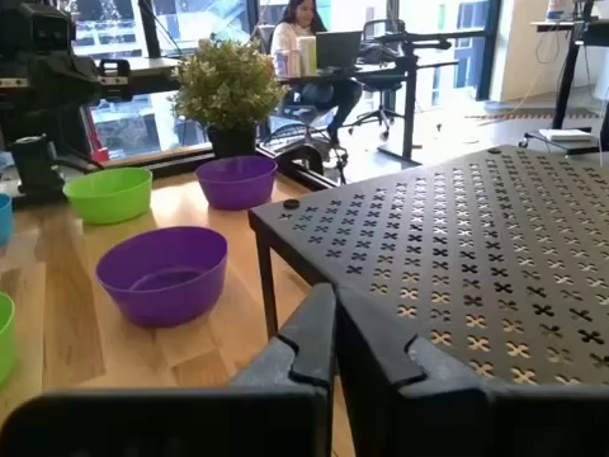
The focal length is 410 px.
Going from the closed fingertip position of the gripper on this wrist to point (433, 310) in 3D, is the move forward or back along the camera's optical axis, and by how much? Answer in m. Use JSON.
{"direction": "forward", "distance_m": 0.041}

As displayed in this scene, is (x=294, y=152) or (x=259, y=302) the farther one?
(x=294, y=152)

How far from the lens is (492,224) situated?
209mm

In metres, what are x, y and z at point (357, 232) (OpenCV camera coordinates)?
(0.026, 0.002, 0.202)

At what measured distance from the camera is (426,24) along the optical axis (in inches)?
174.31

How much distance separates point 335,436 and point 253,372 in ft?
0.716

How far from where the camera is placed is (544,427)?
35 millimetres

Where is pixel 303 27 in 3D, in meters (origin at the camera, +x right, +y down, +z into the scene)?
(-0.006, -1.575, 3.195)

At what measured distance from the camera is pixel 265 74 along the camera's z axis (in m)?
0.645

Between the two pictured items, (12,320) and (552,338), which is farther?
(12,320)

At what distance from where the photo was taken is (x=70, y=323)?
360mm

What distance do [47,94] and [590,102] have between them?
5632 millimetres

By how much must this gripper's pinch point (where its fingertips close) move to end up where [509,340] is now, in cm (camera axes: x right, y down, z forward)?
(5.9, 1.8, 2.6)

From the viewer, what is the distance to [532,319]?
0.474ft

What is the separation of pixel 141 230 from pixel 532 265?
47.3 cm

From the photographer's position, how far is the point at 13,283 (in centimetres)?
42.4

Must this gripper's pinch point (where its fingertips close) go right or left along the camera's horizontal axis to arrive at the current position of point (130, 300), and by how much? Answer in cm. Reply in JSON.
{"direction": "left", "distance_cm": 15.1}

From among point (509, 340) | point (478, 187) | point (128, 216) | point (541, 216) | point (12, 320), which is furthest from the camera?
point (128, 216)

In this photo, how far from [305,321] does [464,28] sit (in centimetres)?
555.1

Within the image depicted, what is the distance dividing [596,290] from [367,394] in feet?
0.433

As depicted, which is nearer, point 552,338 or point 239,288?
point 552,338

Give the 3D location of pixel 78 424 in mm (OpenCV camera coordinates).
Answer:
(-19, 17, 34)

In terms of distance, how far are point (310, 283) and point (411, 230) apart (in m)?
0.061

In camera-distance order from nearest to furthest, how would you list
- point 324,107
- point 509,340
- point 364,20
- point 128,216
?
point 509,340 < point 128,216 < point 324,107 < point 364,20

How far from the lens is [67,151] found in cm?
69.0

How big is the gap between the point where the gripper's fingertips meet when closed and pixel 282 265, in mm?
330

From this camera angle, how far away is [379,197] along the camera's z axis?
0.240 meters
